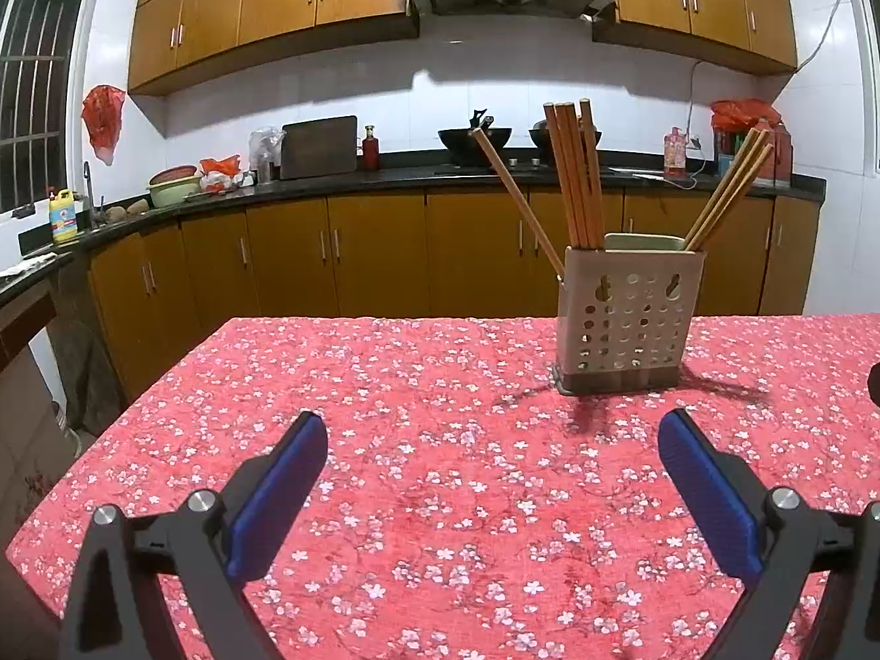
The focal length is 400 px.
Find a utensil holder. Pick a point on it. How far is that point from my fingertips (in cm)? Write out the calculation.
Where the fingertips would meet: at (493, 409), depth ≈ 13.1 cm
Utensil holder: at (628, 294), depth ≈ 34.5 cm
Forward = object depth - fingertip depth = 34.5 - 13.1 = 21.4 cm
Right of the fingertips ≈ 12.0 cm
Down from the fingertips ≈ -4.3 cm
Distance = √(forward² + right² + down²) = √(21.4² + 12.0² + (-4.3)²) = 24.9 cm
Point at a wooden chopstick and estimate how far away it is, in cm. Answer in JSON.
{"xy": [588, 138], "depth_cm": 25.5}
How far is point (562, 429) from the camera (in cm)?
33.0
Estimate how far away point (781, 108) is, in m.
1.689
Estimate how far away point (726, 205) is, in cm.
30.1
